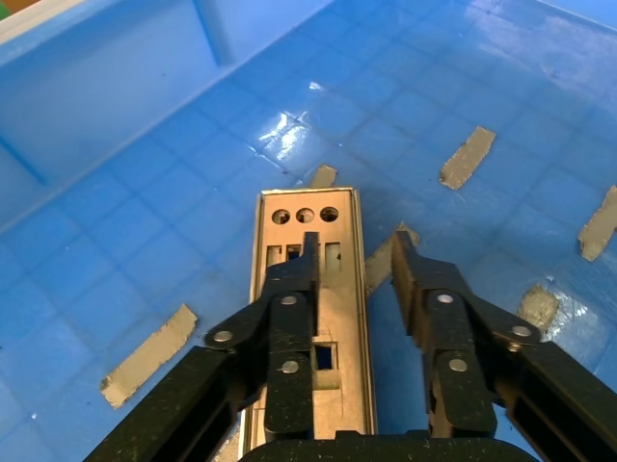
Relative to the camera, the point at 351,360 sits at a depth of 6.1 in.
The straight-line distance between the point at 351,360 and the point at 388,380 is 0.9 in.
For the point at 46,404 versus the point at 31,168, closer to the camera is the point at 46,404.
